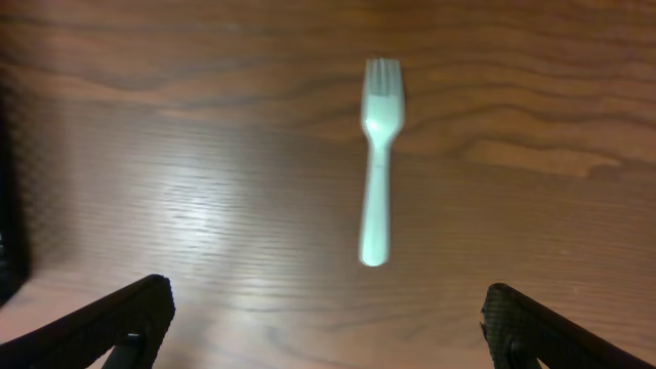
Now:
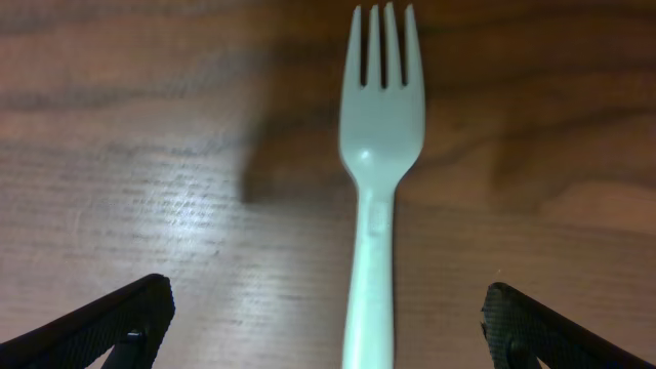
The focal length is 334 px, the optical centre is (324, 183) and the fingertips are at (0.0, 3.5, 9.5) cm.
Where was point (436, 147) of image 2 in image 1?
[409, 123]
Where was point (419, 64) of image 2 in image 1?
[401, 86]
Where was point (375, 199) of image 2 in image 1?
[379, 147]
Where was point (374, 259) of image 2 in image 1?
[379, 180]
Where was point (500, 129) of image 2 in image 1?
[439, 114]
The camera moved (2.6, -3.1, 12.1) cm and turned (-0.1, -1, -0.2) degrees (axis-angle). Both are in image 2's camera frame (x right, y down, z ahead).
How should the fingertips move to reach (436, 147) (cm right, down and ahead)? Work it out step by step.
Same point in image 1: (409, 123)
Lens distortion: small
Without the rotation = (409, 123) rotated by (0.1, 1, 0.2) degrees = (415, 122)
Shift in y = 122 - 147 = -25 px
Pixels from centre = 122 - 183 = -61 px
Depth = (focal length * move down - pixels from centre * move ahead) / shift = (334 * (-3.1) - (-61) * 12.1) / (-25) = (-1035.4 - (-738.1)) / (-25) = -297.3 / (-25) = 11.9 cm
Right of the camera = (x - centre x) * depth / focal length = (436 - 324) * 11.9 / 334 = 4.0 cm
Down from the camera = (y - centre y) * depth / focal length = (147 - 183) * 11.9 / 334 = -1.3 cm
From the fingertips = (right, down, depth) - fingertips = (4.0, -1.3, 11.9) - (0.0, 3.5, 9.5) = (4.0, -4.8, 2.4) cm
Between the fingers? no
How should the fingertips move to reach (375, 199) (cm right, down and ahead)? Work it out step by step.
Same point in image 1: (379, 147)
Lens distortion: small
Without the rotation = (379, 147) rotated by (0.1, 1, 0.2) degrees = (385, 147)
Shift in y = 147 - 199 = -52 px
Pixels from centre = 147 - 183 = -36 px
Depth = (focal length * move down - pixels from centre * move ahead) / shift = (334 * (-3.1) - (-36) * 12.1) / (-52) = (-1035.4 - (-435.6)) / (-52) = -599.8 / (-52) = 11.5 cm
Right of the camera = (x - centre x) * depth / focal length = (375 - 324) * 11.5 / 334 = 1.8 cm
Down from the camera = (y - centre y) * depth / focal length = (199 - 183) * 11.5 / 334 = 0.6 cm
From the fingertips = (right, down, depth) - fingertips = (1.8, 0.6, 11.5) - (0.0, 3.5, 9.5) = (1.8, -2.9, 2.0) cm
Between the fingers? no
